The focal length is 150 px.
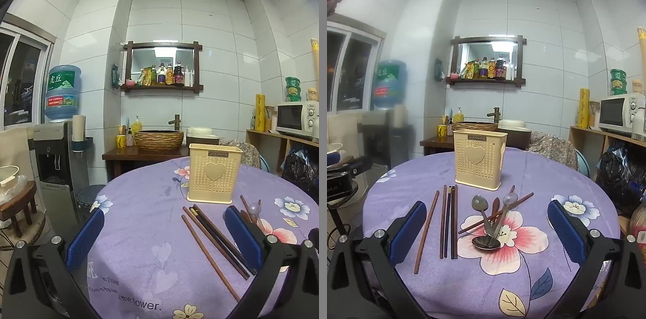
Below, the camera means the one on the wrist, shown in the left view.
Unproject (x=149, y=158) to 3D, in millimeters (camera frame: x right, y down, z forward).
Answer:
(-70, -6, 1011)

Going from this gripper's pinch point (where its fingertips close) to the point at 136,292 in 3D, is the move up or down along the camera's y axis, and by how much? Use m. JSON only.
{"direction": "down", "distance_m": 0.148}

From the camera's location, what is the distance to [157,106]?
1378 mm

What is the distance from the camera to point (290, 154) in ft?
2.318

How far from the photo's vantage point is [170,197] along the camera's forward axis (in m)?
0.433

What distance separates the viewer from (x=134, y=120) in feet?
4.650

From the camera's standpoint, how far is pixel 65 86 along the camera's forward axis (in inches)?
30.48

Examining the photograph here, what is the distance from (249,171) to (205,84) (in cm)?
103.2

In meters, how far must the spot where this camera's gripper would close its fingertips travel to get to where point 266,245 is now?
0.091

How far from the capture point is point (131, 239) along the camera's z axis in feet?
0.861

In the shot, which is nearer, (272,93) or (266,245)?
(266,245)

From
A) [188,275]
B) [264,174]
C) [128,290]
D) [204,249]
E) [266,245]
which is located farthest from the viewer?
[264,174]

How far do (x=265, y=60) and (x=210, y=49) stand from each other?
61.9 cm

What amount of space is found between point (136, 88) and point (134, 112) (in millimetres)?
233

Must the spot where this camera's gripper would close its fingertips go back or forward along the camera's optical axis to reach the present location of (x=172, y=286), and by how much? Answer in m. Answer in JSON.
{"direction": "forward", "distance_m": 0.032}

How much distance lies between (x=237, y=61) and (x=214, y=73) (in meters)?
0.348

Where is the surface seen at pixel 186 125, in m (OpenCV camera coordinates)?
(0.261, -0.323, 1.409)

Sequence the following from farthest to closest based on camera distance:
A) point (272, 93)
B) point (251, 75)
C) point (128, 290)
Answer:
1. point (251, 75)
2. point (272, 93)
3. point (128, 290)

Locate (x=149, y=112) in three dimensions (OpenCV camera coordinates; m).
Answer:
(-0.099, -0.454, 1.393)

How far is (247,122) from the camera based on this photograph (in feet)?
4.457

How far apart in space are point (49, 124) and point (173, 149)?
88.4cm

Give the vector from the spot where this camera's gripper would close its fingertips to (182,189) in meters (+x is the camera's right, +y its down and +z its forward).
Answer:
(0.071, 0.058, 0.357)

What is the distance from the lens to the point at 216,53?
47.27 inches

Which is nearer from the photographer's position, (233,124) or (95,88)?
(95,88)

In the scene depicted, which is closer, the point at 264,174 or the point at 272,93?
the point at 264,174

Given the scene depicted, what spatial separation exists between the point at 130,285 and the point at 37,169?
1095 millimetres

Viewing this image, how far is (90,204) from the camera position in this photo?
2.757ft
